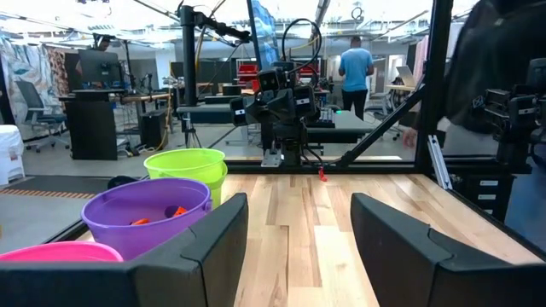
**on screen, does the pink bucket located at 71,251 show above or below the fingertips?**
below

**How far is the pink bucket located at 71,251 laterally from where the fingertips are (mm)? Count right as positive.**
-196

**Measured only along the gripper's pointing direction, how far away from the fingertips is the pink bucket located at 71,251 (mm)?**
107

